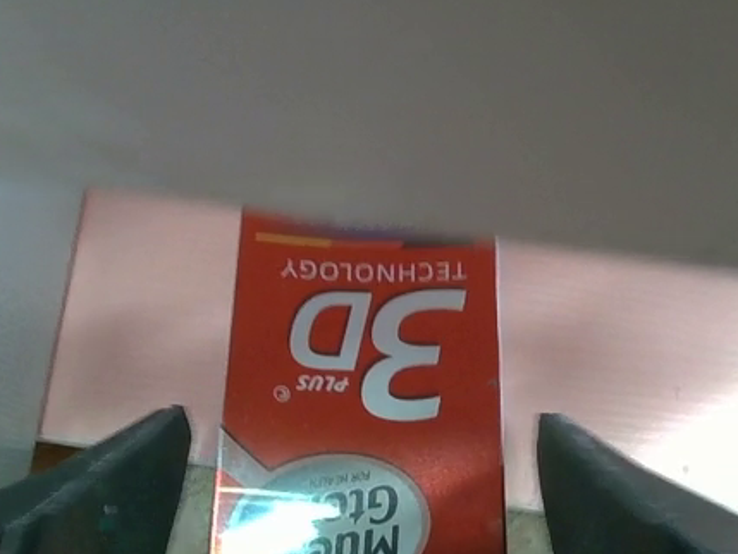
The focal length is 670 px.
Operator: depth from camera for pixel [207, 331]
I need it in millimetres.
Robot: 180 millimetres.
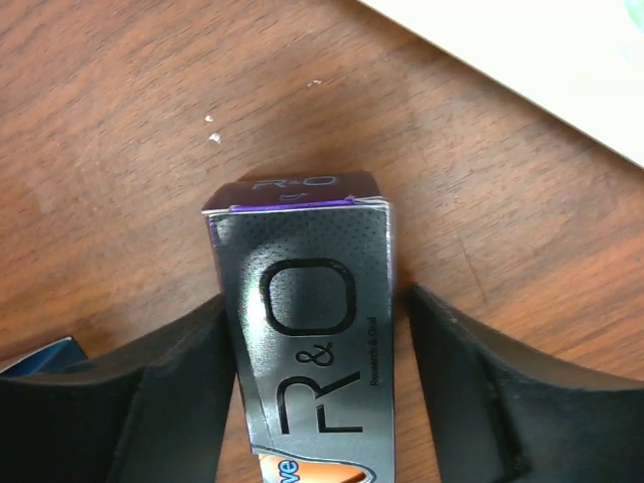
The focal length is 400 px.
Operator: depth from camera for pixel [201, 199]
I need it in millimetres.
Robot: 138 millimetres.
